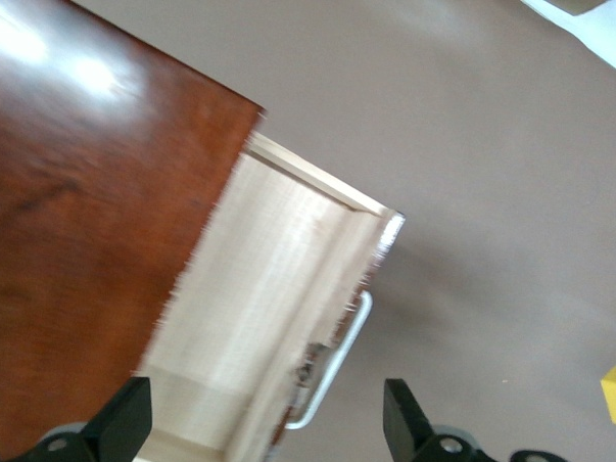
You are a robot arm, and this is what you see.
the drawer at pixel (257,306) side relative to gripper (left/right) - left
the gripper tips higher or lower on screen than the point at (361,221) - lower
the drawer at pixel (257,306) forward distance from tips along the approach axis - 250 mm
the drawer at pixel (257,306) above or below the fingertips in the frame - above
